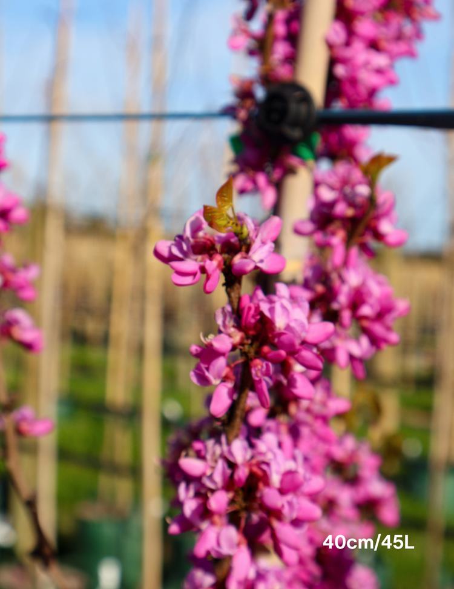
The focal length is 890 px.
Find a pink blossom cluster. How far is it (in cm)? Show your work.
Pixel: (270, 345)
Endpoints: (196, 383), (328, 322)
Size in the image = sqrt((328 - 196)**2 + (383 - 322)**2) = 145 px
True size ~ 4.7 cm
Depth = focal length * true size / size in the image = 890 * 4.7 / 145 = 28.8 cm
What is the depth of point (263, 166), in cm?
40.4
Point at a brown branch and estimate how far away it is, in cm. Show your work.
Pixel: (239, 405)
Endpoints: (229, 443), (248, 360)
Size in the image = sqrt((248 - 229)**2 + (443 - 360)**2) = 85 px
True size ~ 2.9 cm
Depth = focal length * true size / size in the image = 890 * 2.9 / 85 = 30.4 cm
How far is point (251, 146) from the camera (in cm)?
40.0
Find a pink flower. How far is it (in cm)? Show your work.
Pixel: (212, 248)
Endpoints: (158, 258), (274, 246)
Size in the image = sqrt((274 - 158)**2 + (258 - 246)**2) = 117 px
True size ~ 3.7 cm
Depth = focal length * true size / size in the image = 890 * 3.7 / 117 = 28.1 cm
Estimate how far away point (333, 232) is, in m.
0.366
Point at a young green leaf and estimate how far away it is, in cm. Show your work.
Pixel: (376, 166)
Endpoints: (365, 175), (394, 156)
Size in the image = sqrt((394 - 365)**2 + (175 - 156)**2) = 35 px
True size ~ 1.3 cm
Depth = focal length * true size / size in the image = 890 * 1.3 / 35 = 33.1 cm
